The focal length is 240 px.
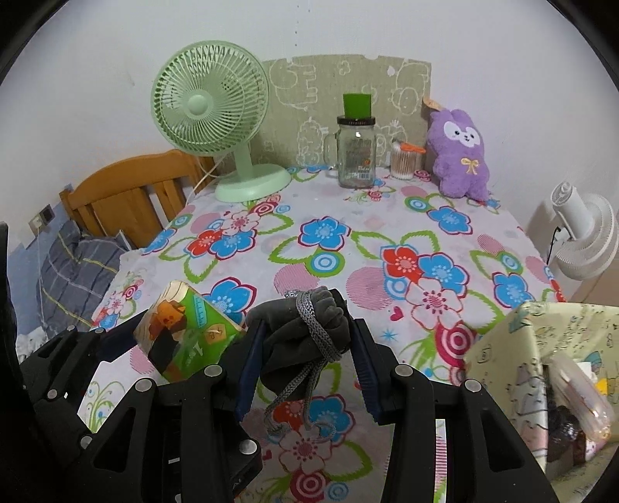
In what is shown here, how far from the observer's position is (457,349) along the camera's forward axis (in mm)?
190

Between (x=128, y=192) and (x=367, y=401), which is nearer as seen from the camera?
(x=367, y=401)

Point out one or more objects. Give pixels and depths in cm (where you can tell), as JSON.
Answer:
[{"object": "glass jar", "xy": [356, 153]}, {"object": "desk fan", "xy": [211, 116], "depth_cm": 29.8}, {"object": "plush toy", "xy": [460, 155], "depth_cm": 36.5}, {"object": "worktop", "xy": [387, 232], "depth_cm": 33.3}, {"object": "drawstring pouch", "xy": [302, 337], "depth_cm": 10.9}, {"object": "open box", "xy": [542, 387]}]

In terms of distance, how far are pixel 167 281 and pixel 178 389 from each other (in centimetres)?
27.8

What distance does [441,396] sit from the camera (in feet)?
0.216

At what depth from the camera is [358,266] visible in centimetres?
28.7

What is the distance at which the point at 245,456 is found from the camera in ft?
0.190

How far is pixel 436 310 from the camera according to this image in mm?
227

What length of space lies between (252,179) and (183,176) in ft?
0.977

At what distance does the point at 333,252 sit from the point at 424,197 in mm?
240

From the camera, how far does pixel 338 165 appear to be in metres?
0.430

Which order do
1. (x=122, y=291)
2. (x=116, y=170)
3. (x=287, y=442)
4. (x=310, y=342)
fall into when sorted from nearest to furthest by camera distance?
(x=310, y=342)
(x=287, y=442)
(x=122, y=291)
(x=116, y=170)

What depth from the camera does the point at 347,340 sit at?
0.353ft

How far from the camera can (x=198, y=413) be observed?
0.056 metres

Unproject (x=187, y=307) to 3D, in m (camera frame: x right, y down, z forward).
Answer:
(-0.074, 0.026, 0.133)

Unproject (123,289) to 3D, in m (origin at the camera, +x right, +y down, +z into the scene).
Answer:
(-0.288, 0.038, 0.292)

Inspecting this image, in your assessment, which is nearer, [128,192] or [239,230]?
[239,230]

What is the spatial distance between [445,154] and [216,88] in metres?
0.434
